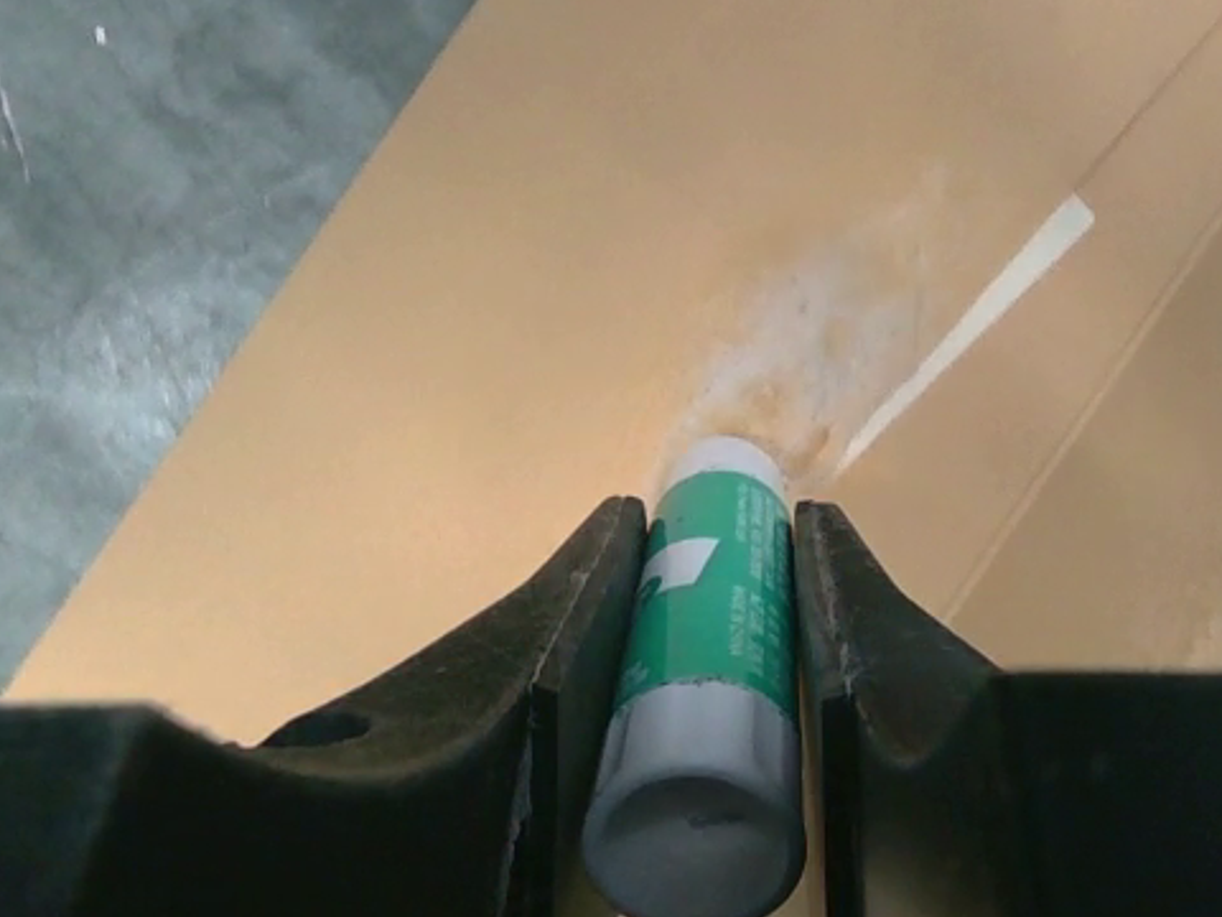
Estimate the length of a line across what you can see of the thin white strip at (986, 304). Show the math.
Actual span ≈ 5.1 cm
Edge pixels: (848, 443), (1086, 205)
Span in the image = √((1086 - 848)² + (443 - 205)²) = 337 px
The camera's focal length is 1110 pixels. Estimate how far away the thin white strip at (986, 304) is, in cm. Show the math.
Depth = focal length · actual span / span in the image = 1110 · 5.1 / 337 = 16.8 cm
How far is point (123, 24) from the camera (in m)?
0.157
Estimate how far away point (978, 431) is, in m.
0.170
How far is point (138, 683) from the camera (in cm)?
16.3
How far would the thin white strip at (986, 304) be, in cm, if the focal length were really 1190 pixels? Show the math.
Depth = focal length · actual span / span in the image = 1190 · 5.1 / 337 = 18.0 cm
